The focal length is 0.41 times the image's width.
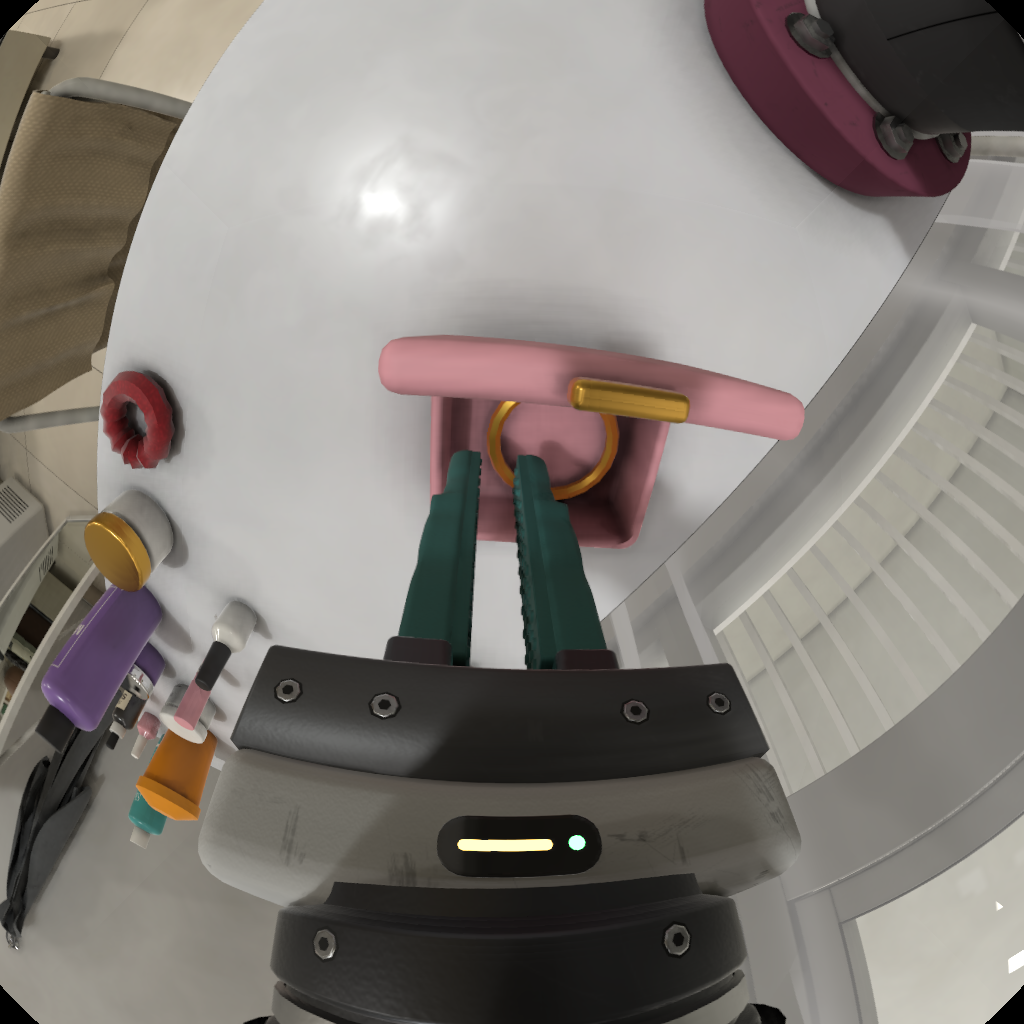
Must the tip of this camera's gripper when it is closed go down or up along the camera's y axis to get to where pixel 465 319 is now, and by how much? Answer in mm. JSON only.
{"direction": "up", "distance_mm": 73}

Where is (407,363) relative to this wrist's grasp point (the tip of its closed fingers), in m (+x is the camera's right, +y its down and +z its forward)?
(-0.014, -0.012, -0.092)

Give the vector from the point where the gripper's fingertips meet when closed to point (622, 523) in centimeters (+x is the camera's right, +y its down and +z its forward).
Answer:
(6.2, 2.2, 4.2)

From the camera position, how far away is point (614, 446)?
0.671ft

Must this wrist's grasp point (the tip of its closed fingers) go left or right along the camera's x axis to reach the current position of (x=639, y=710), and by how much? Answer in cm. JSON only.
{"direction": "right", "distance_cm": 2.5}

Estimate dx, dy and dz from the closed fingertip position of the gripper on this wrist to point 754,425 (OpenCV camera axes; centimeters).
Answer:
(6.1, -0.3, -8.5)

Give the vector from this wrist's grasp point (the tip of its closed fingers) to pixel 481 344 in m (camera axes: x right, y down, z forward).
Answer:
(0.000, -0.016, -0.091)

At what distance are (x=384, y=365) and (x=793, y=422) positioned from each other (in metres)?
0.09

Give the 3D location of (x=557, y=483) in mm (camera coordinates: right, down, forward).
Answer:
(24, -15, 223)

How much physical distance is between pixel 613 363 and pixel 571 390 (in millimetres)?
13

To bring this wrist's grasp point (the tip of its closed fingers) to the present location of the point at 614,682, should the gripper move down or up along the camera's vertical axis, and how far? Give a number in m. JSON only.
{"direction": "down", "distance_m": 0.043}

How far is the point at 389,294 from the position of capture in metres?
0.17

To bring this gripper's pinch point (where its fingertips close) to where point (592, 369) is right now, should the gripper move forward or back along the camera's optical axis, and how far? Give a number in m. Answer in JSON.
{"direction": "back", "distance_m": 0.090}

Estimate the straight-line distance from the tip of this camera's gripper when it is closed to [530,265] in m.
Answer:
0.10

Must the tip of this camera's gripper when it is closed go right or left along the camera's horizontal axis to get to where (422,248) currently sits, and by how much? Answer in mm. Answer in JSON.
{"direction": "left", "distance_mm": 35}

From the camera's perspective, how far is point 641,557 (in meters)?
0.26

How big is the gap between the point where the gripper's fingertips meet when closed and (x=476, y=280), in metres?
0.09

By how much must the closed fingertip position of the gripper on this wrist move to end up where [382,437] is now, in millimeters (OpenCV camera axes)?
(-62, -23, 44)

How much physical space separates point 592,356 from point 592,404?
0.041ft

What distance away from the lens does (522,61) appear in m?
0.11
